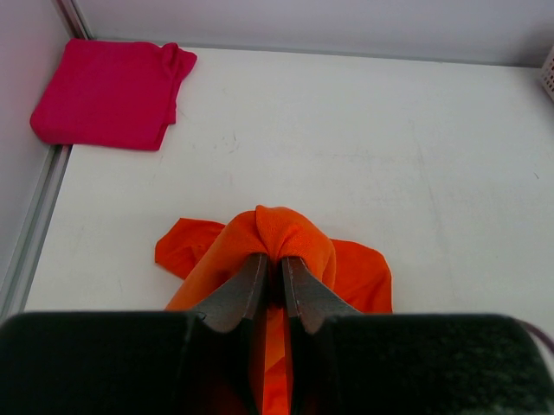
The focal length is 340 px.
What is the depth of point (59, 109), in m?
0.55
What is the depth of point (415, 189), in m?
0.57
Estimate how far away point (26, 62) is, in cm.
52.8
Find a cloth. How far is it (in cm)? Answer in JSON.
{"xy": [110, 95], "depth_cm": 57.2}
